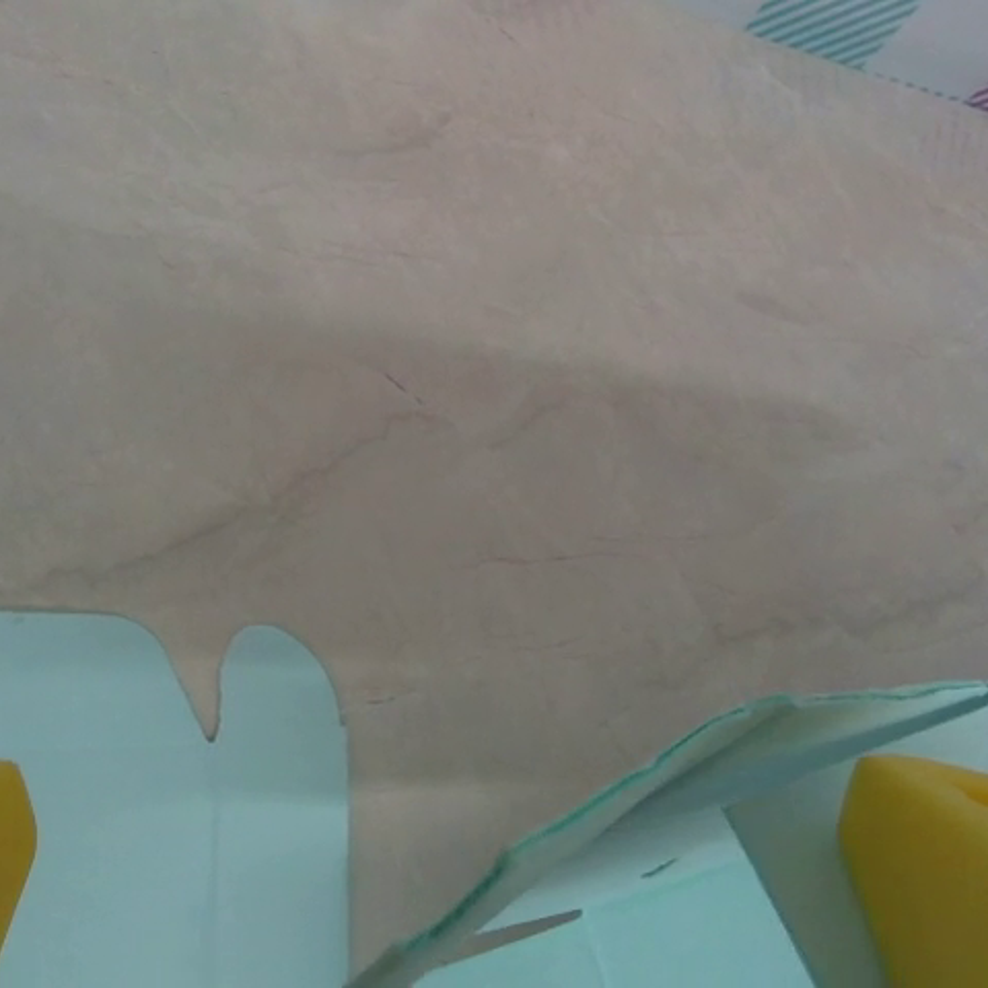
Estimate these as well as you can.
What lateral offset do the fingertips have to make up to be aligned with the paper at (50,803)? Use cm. Left by 10.5 centimeters.
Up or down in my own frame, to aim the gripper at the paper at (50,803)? Down.
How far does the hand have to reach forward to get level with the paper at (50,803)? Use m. 0.094 meters.
